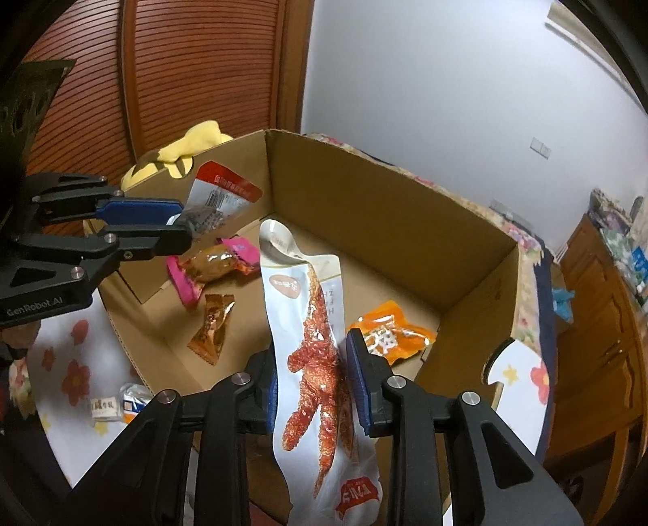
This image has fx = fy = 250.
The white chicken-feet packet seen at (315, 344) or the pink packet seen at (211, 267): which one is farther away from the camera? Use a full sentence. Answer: Ranking the white chicken-feet packet seen at (315, 344) and the pink packet seen at (211, 267) by depth, the farther comes out as the pink packet.
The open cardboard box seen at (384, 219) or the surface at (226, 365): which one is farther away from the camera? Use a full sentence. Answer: Ranking the open cardboard box seen at (384, 219) and the surface at (226, 365) by depth, the farther comes out as the open cardboard box seen at (384, 219).
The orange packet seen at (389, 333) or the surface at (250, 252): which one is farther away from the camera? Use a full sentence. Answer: Ranking the orange packet seen at (389, 333) and the surface at (250, 252) by depth, the farther comes out as the surface at (250, 252).
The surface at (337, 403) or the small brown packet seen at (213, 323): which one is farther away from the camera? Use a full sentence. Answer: Ranking the surface at (337, 403) and the small brown packet seen at (213, 323) by depth, the farther comes out as the small brown packet seen at (213, 323).
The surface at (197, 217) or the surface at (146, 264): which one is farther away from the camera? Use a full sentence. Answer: Ranking the surface at (197, 217) and the surface at (146, 264) by depth, the farther comes out as the surface at (146, 264).
